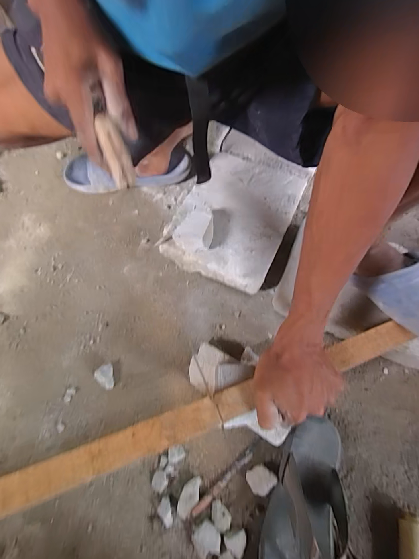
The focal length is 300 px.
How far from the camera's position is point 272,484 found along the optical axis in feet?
1.54

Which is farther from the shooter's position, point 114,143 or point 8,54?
point 8,54

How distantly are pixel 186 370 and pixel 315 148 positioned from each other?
1.346ft

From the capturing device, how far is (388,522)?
18.44 inches

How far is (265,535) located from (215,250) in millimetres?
452

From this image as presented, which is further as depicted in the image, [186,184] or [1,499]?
[186,184]

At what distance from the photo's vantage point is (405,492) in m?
0.49

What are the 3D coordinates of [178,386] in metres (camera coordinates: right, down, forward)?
(-0.055, 0.190, 0.529)

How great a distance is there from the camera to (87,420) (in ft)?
1.67

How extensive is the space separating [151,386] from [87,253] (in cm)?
30.2

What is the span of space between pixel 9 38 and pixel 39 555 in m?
0.73

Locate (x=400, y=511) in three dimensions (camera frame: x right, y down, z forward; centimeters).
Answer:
(30.1, 36.4, 47.0)

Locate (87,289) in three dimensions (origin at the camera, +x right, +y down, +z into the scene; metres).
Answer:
(-0.243, 0.020, 0.596)

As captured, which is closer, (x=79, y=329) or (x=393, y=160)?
(x=393, y=160)

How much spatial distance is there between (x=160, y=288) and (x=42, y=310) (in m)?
0.23

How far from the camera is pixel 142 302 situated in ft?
1.93

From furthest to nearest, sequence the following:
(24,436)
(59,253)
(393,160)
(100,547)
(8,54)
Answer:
1. (59,253)
2. (24,436)
3. (100,547)
4. (8,54)
5. (393,160)

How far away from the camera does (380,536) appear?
1.523 ft

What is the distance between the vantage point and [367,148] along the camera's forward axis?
238 mm

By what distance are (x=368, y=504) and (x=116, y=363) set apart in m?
0.48

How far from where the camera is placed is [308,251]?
305 millimetres

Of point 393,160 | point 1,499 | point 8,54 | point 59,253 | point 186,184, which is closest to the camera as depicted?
point 393,160

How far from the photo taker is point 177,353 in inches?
21.80
